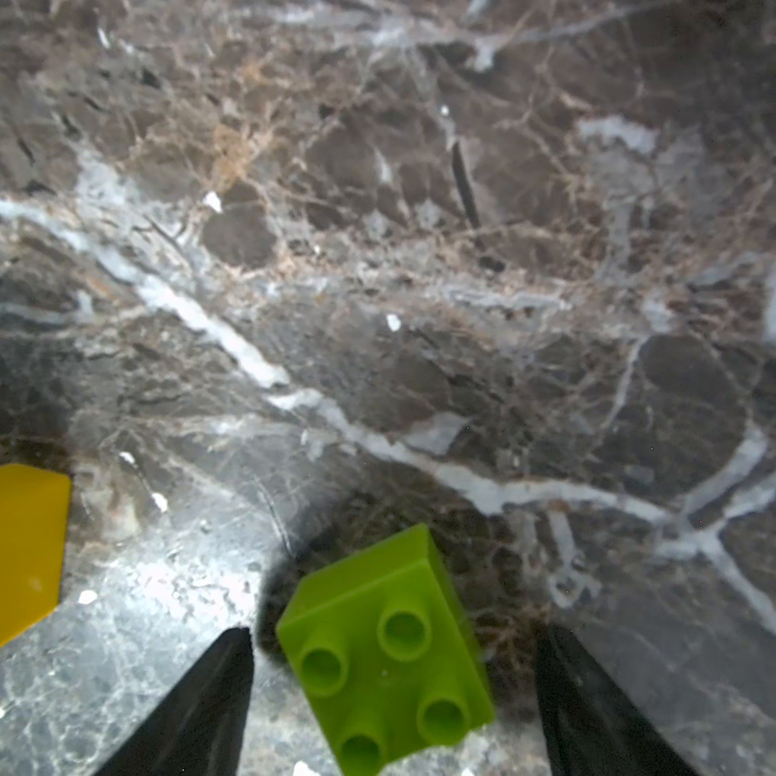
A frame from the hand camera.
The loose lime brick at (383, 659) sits 1.8 cm from the gripper's fingertips.
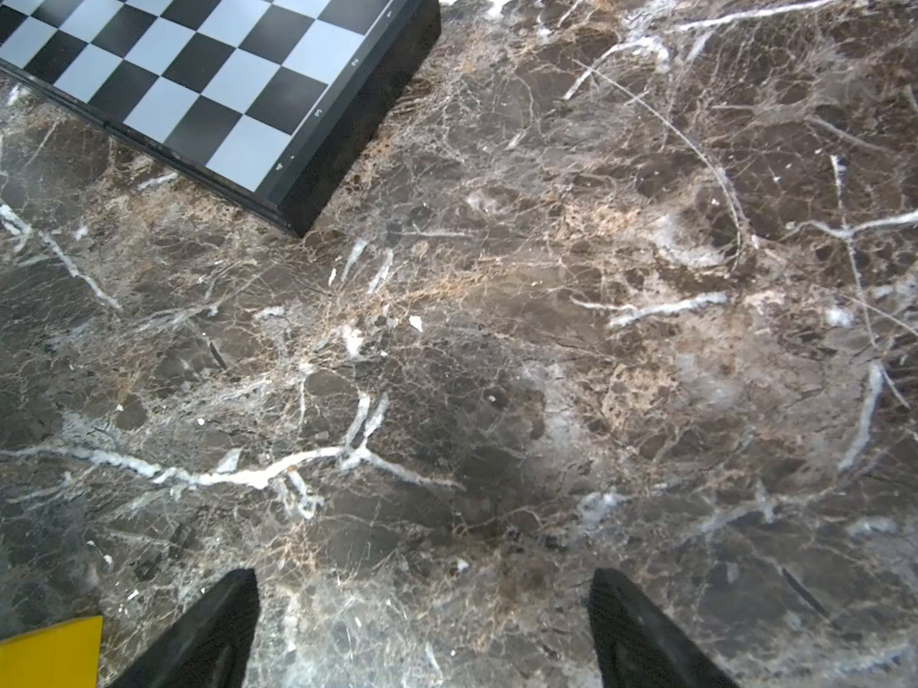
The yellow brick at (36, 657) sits 15.6 cm from the gripper's fingertips.
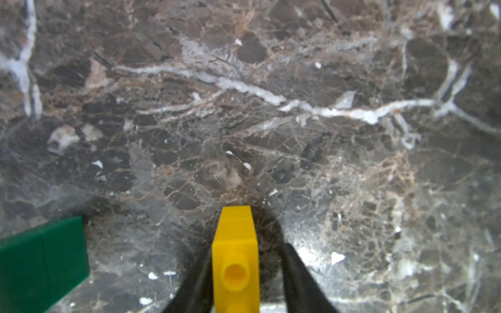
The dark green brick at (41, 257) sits 9.1 cm from the gripper's fingertips.
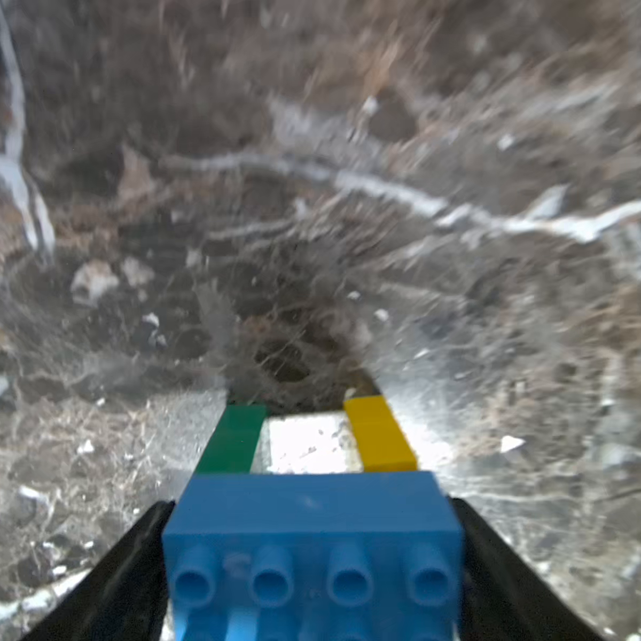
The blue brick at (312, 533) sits 2.3 cm from the gripper's fingertips.
